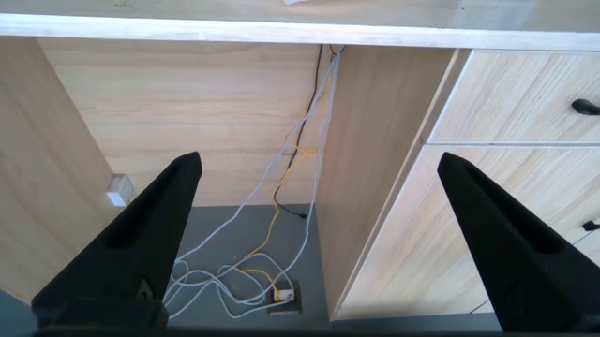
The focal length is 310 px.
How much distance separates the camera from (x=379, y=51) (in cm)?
56.3

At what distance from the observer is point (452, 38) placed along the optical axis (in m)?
0.269

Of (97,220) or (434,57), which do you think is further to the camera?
(97,220)

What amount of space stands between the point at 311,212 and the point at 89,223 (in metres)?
0.781

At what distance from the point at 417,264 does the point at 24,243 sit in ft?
3.019

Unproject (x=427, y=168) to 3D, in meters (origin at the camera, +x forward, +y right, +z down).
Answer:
(0.415, 0.173, -0.011)

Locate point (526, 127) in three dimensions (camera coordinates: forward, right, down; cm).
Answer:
(36.2, 26.7, -5.7)

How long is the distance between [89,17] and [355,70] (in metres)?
0.549

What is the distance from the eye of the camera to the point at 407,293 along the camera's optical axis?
79.4cm

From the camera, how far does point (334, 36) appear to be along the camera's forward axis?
260 millimetres

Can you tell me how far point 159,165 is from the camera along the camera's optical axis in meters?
1.130

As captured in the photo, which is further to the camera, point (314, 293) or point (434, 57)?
point (314, 293)

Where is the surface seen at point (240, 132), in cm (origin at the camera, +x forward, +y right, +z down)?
(103.2, -19.2, -14.5)

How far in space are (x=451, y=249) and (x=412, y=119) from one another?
0.325 m

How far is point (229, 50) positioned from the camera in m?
0.822

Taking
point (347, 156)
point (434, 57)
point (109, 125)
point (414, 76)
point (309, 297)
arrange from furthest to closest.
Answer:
point (309, 297) → point (109, 125) → point (347, 156) → point (414, 76) → point (434, 57)

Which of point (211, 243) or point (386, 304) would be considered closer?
point (386, 304)

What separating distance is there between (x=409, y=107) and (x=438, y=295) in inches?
23.33

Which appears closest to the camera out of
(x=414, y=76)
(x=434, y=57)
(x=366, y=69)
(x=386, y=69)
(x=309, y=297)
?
(x=434, y=57)

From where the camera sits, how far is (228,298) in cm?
109.5

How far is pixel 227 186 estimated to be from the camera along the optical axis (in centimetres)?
123.7

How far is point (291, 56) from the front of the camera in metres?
0.839

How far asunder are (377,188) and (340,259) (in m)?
0.368
